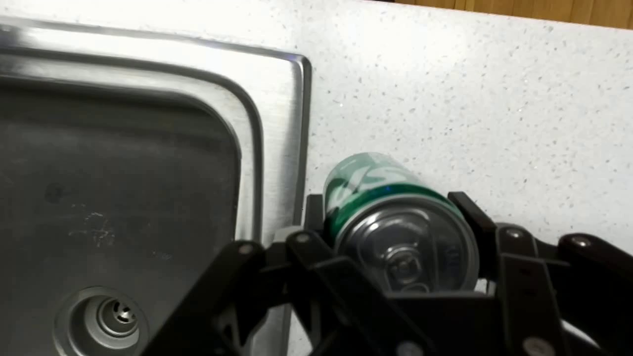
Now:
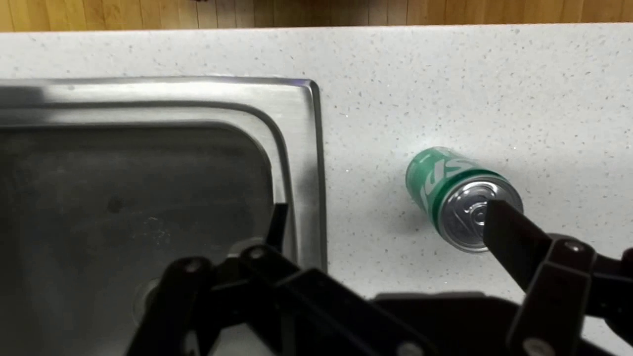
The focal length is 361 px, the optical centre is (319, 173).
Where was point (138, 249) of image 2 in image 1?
[74, 250]
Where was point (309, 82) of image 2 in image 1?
[301, 58]
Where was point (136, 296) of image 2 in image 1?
[63, 308]
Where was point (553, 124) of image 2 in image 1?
[582, 143]
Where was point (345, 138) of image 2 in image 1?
[336, 131]
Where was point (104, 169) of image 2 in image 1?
[47, 149]
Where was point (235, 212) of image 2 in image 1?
[197, 217]
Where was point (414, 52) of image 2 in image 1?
[429, 38]
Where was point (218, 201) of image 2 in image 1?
[178, 203]
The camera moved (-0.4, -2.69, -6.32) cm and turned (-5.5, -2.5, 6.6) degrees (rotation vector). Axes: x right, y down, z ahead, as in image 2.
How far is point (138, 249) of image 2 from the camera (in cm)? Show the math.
Match in image 1: (74, 250)
Lens distortion: small
Without the rotation = (74, 250) rotated by (5.5, 2.5, -6.6) degrees = (109, 238)
Shift in x = 109 - 138 = -29 px
Pixels from centre = 109 - 319 = -210 px
Depth = (focal length * move right - pixels from centre * move ahead) / shift = (361 * (-0.4) - (-210) * (-6.32)) / (-29) = (-144.4 - 1327.2) / (-29) = -1471.6 / (-29) = 50.7 cm
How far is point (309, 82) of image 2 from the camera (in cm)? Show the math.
Match in image 1: (301, 58)
Lens distortion: small
Without the rotation = (301, 58) rotated by (5.5, 2.5, -6.6) degrees = (301, 21)
Shift in y = 21 - 82 = -61 px
Pixels from centre = 21 - 173 = -152 px
Depth = (focal length * move down - pixels from centre * move ahead) / shift = (361 * (-2.69) - (-152) * (-6.32)) / (-61) = (-971.09 - 960.64) / (-61) = -1931.73 / (-61) = 31.7 cm
